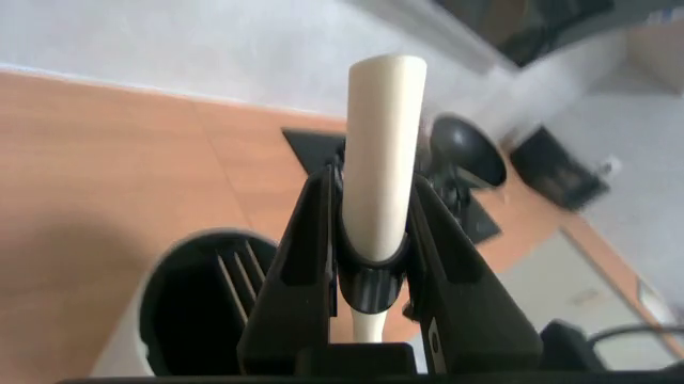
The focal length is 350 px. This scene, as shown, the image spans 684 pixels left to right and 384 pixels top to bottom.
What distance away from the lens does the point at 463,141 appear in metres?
1.02

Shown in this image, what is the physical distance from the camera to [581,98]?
1482 mm

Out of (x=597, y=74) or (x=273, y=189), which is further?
(x=597, y=74)

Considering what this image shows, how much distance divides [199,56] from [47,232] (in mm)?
392

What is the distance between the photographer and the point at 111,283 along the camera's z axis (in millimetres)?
376

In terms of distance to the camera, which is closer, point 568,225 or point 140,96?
point 140,96

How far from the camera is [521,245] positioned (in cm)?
102.6

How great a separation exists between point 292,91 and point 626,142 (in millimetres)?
1338

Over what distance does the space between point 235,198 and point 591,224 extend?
4.646 ft

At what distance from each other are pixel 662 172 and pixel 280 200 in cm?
136.7

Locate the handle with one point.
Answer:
[386,127]

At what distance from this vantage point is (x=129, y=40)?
1.779 feet

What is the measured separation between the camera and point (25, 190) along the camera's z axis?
1.246ft

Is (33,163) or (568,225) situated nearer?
(33,163)

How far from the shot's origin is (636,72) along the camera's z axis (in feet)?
4.30

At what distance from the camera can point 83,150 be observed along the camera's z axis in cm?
45.1

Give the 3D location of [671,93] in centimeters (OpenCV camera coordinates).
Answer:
(118.4, -36.8, 122.3)

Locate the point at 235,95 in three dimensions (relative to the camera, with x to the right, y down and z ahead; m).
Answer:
(-0.218, -0.210, 0.722)
